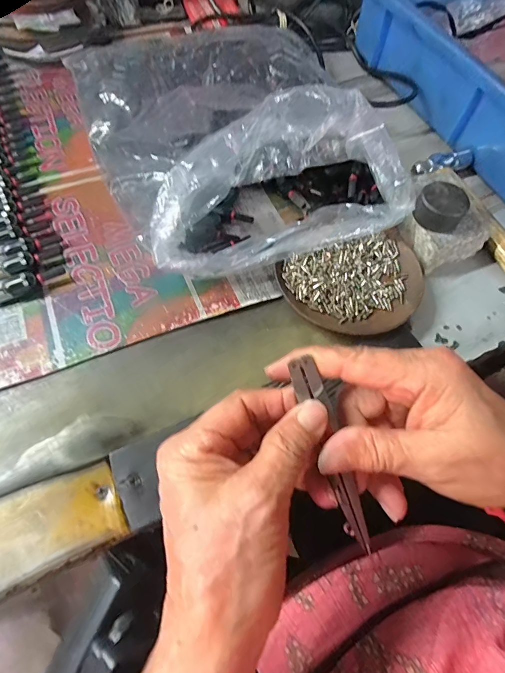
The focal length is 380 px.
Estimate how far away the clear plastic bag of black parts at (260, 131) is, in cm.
34.2
